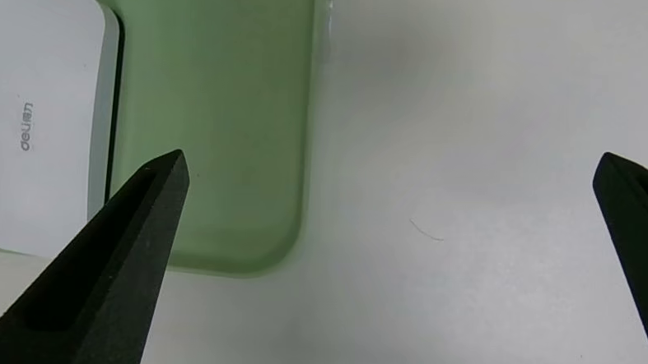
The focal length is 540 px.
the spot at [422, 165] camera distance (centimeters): 27
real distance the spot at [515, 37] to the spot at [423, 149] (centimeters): 7
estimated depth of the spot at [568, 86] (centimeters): 26
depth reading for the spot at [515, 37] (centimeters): 26
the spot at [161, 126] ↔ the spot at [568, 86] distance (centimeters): 20
